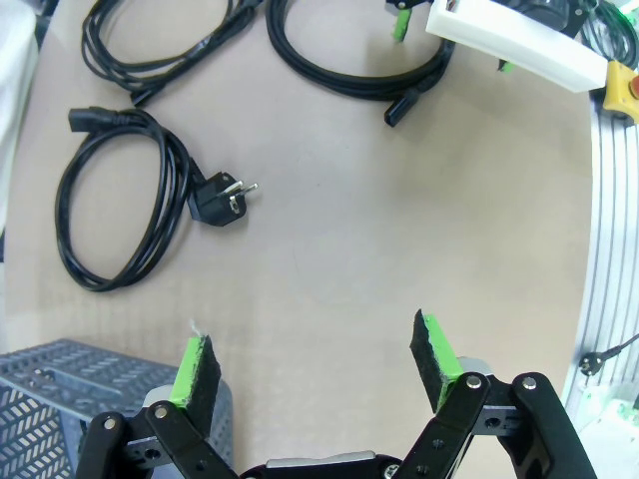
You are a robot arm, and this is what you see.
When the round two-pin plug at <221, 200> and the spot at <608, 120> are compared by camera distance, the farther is the spot at <608, 120>.
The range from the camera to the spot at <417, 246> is 0.277 m.
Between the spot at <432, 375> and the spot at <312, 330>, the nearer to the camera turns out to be the spot at <432, 375>.
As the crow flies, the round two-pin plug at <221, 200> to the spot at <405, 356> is 0.189 m.
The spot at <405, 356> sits 0.279 m from the camera.
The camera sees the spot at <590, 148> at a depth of 0.268 m.
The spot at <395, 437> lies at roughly 0.281 m from the camera.
